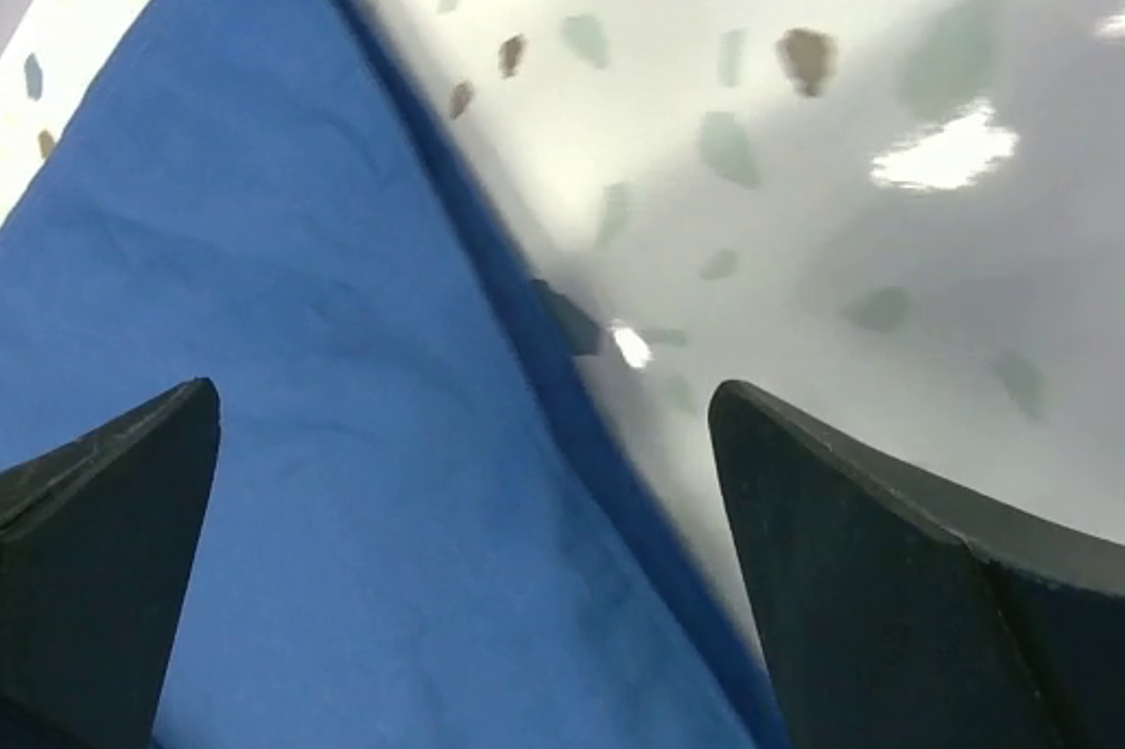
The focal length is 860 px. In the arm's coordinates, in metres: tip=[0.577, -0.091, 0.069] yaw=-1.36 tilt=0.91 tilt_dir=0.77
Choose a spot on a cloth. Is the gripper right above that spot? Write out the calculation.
Cloth: pixel (261, 418)
Going straight down, the gripper lands at: (592, 355)
Offset right in the image ≈ -0.100 m
Offset up in the image ≈ -0.029 m
Image right, in the arm's axes = (cos(yaw), sin(yaw)) = (cos(-1.36), sin(-1.36)) = (0.209, -0.978)
Image up, in the arm's axes = (-sin(yaw), cos(yaw)) = (0.978, 0.209)
Move = offset right · image right + offset up · image up = -0.100 · (0.209, -0.978) + (-0.029) · (0.978, 0.209) = (-0.049, 0.092) m
New position = tip + move = (0.577, -0.091) + (-0.049, 0.092) = (0.528, 0.001) m
Length of the move = √((-0.049)² + 0.092²) = 0.104 m
Lined up (within 0.02 m)? 0.104 ≥ 0.02, so no
